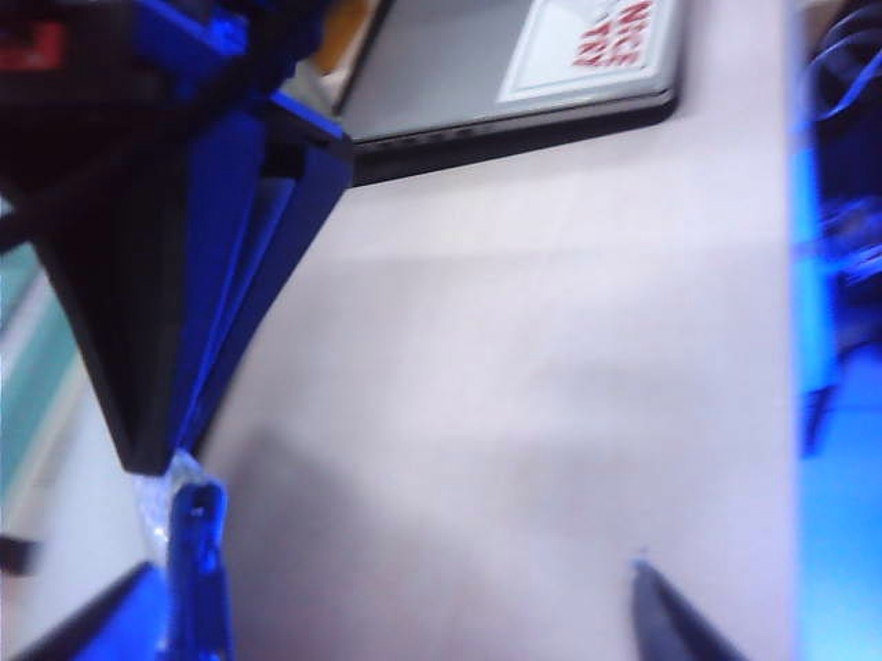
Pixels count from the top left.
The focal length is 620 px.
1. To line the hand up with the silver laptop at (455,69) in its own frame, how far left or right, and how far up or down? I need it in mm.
right 7 and up 32
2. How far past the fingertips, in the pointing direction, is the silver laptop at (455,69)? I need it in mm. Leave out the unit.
366
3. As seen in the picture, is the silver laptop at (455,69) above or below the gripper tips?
above
